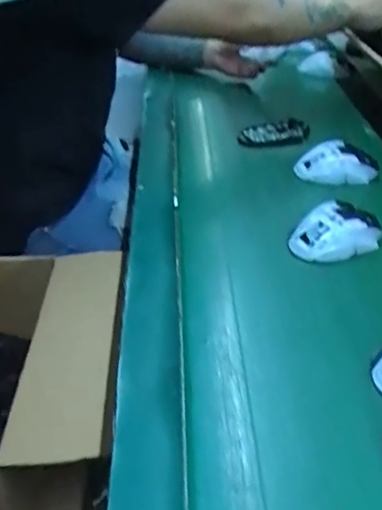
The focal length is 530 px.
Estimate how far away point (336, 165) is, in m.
0.700
